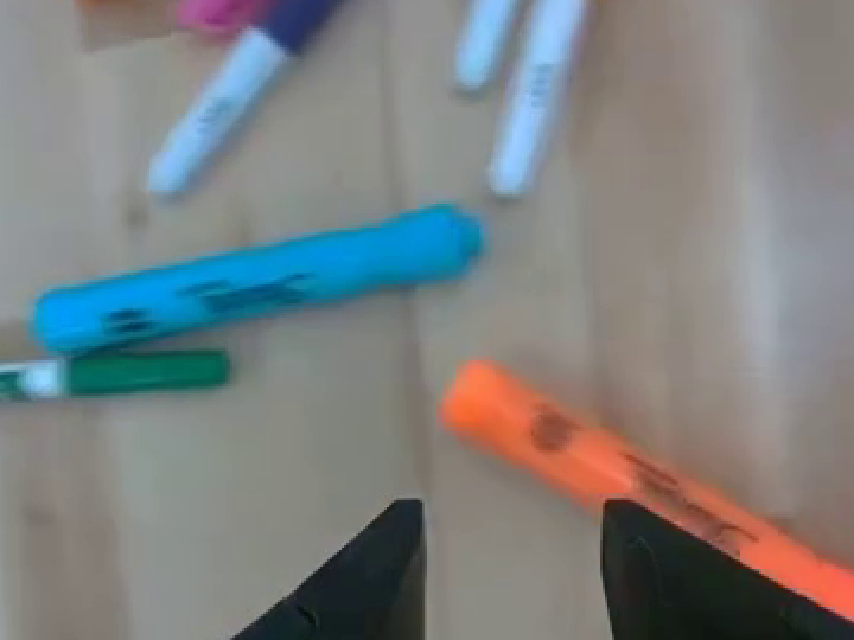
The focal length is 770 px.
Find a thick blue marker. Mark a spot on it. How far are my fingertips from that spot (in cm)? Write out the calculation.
Where the fingertips would meet: at (512, 524), depth ≈ 10.9 cm
Thick blue marker: at (323, 269), depth ≈ 19.0 cm
Ahead = object depth - fingertip depth = 19.0 - 10.9 = 8.1 cm
Right of the fingertips ≈ -3.9 cm
Down from the fingertips ≈ -4.9 cm
Total distance = sqrt(ahead^2 + right^2 + down^2) = sqrt(8.1^2 + (-3.9)^2 + (-4.9)^2) = 10.2 cm
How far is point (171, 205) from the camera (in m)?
0.21
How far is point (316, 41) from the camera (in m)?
0.20
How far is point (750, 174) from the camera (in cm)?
18.5
